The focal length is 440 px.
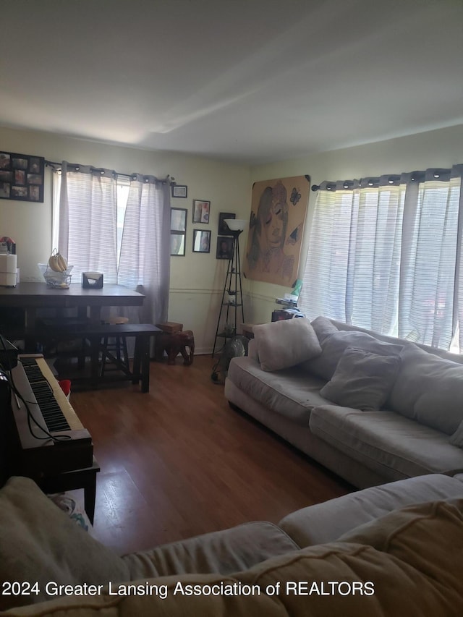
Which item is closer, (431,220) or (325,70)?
(325,70)

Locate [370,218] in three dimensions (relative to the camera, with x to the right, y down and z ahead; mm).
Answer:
(1198, -782, 3824)

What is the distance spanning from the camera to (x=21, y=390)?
1.93 metres

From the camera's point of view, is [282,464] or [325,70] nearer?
[325,70]

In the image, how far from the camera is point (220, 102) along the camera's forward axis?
10.00 feet

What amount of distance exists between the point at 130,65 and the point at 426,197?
227 centimetres

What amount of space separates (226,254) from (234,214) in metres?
0.52

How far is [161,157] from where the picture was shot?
5.13 m

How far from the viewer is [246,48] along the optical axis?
7.13 feet

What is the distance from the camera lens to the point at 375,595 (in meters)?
0.68

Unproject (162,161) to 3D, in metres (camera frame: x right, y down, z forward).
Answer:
(-0.80, -1.71, 5.14)

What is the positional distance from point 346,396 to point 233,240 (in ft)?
10.3

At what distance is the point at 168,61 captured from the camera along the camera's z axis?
94.4 inches

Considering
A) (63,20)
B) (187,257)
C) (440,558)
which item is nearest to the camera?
(440,558)

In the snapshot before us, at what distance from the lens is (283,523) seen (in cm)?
166

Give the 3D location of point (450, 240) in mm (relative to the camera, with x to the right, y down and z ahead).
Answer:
(1570, -488, 3172)

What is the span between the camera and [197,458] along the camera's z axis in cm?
299

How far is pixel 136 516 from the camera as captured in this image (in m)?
2.34

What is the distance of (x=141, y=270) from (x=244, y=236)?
4.75ft

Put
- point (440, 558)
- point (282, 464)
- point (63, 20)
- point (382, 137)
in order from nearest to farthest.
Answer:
point (440, 558)
point (63, 20)
point (282, 464)
point (382, 137)

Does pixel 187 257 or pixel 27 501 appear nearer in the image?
pixel 27 501

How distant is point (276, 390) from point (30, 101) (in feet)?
9.48

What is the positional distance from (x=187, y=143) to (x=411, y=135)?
2154mm
